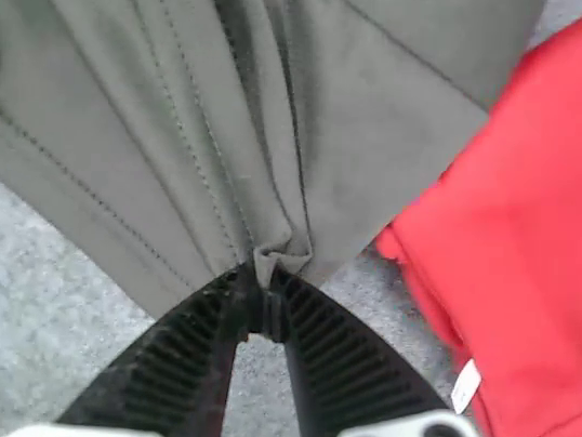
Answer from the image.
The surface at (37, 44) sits 13.9 cm from the camera.
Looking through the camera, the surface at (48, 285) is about 16.9 cm away.
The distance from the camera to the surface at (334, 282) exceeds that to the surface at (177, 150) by 3.5 cm.
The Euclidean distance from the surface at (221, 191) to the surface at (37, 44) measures 6.6 cm.
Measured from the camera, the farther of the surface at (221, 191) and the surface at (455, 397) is the surface at (455, 397).
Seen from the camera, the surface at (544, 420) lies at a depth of 19.2 cm.
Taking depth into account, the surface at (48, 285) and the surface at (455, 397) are 14.6 cm apart.
